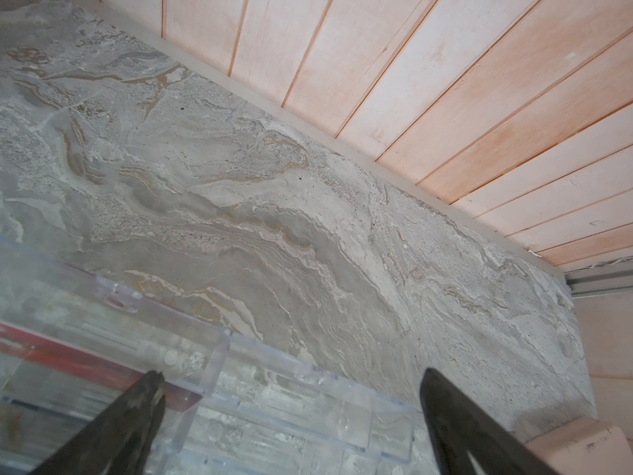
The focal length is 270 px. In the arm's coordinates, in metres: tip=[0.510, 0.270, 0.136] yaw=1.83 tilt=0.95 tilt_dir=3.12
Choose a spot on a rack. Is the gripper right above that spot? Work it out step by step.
Rack: pixel (299, 395)
Going straight down, the gripper lands at: (236, 374)
Error right in the picture ≈ 0.051 m
Error up in the picture ≈ -0.014 m
Picture right, in the arm's axes = (cos(yaw), sin(yaw)) = (cos(1.83), sin(1.83)) = (-0.256, 0.967)
Picture up, in the arm's axes = (-sin(yaw), cos(yaw)) = (-0.967, -0.256)
Move = error right × picture right + error up × picture up = 0.051 × (-0.256, 0.967) + (-0.014) × (-0.967, -0.256) = (0.000, 0.053) m
Target = tip + move = (0.510, 0.270) + (0.000, 0.053) = (0.510, 0.323) m
Length of the move = √(0.000² + 0.053²) = 0.053 m
Lined up (within 0.02 m)? 0.053 ≥ 0.02, so no
